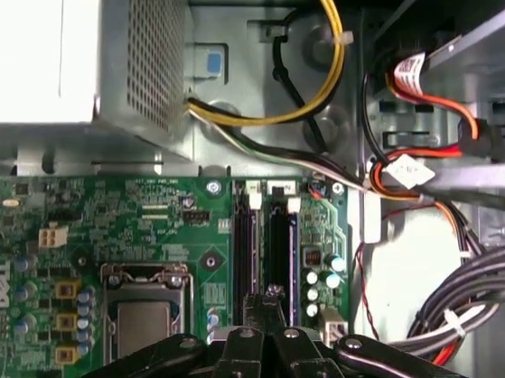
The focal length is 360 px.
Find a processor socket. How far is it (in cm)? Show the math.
Pixel: (144, 314)
Edges: (103, 313), (192, 309)
Apparent size = √((192 - 103)² + (313 - 309)²) = 89 px
Actual size ≈ 5.1 cm
Depth = focal length · actual size / apparent size = 360 · 5.1 / 89 = 20.6 cm
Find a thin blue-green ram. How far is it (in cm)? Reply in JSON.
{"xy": [294, 254], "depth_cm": 18.7}
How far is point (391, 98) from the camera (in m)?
0.21
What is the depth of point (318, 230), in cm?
21.0
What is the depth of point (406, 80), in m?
0.16
